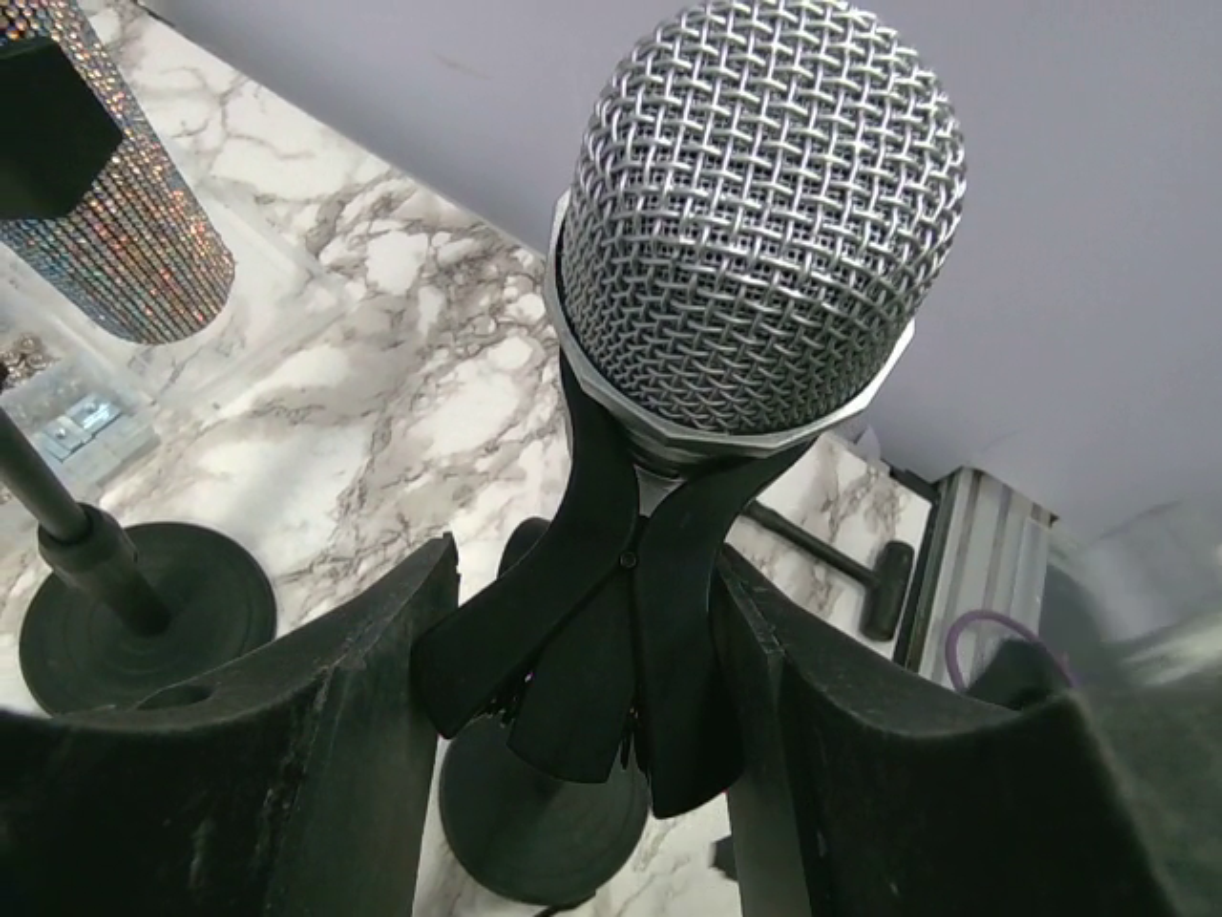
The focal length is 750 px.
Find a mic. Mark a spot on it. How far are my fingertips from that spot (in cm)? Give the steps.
Where the fingertips would meet: at (584, 562), depth: about 14.9 cm
Mic: at (757, 218), depth: about 8.2 cm
Forward = object depth - fingertip depth = 8.2 - 14.9 = -6.7 cm
Right of the fingertips: about 2.2 cm
Down from the fingertips: about -4.6 cm
Straight-line distance = sqrt(forward^2 + right^2 + down^2) = sqrt((-6.7)^2 + 2.2^2 + (-4.6)^2) = 8.4 cm
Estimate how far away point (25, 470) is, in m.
0.21
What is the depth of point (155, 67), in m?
0.52
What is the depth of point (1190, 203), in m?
0.39
